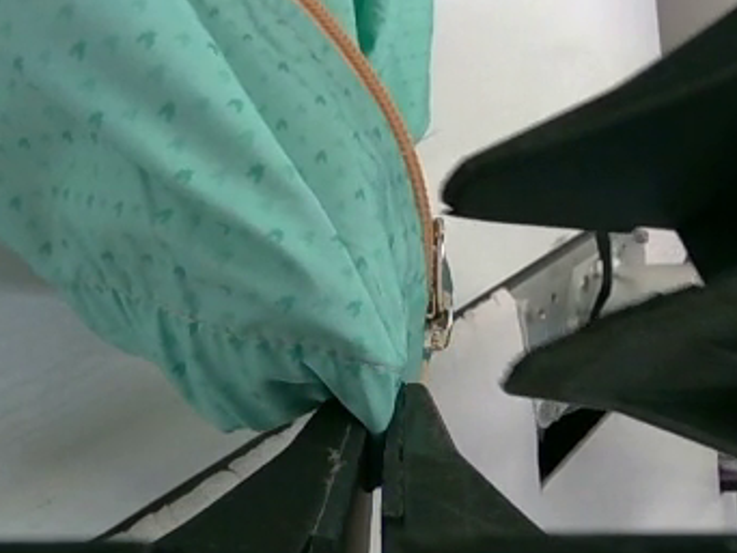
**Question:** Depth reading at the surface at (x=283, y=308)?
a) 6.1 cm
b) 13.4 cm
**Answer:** b

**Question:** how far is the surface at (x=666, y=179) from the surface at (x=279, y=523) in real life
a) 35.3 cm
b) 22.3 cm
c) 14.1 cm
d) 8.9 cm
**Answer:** c

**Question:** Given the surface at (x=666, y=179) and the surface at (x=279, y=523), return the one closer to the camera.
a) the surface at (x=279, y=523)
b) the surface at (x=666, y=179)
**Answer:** a

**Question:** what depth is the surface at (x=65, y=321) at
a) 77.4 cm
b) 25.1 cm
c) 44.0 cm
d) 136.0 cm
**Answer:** b

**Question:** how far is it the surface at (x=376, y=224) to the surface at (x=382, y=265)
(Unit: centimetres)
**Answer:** 0.8 cm

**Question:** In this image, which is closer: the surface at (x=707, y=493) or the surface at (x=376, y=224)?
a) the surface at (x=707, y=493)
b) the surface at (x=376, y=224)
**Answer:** b

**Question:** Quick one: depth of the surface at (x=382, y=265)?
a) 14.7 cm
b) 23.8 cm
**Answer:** a

